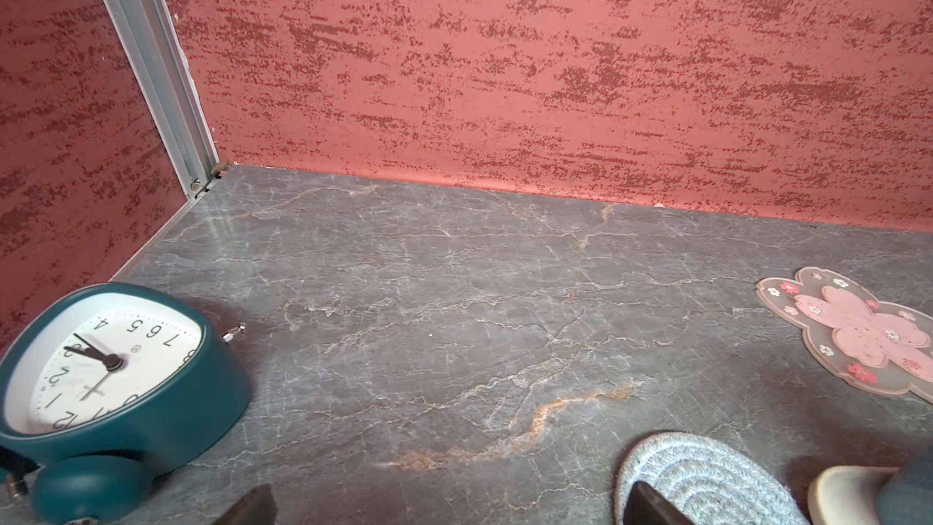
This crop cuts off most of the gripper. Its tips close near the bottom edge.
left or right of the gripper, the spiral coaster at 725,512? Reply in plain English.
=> The spiral coaster at 725,512? right.
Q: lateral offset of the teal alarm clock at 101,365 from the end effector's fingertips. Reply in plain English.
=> Close to 15.8 centimeters left.
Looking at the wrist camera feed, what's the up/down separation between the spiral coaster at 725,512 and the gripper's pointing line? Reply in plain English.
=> It's 8.9 centimeters down.
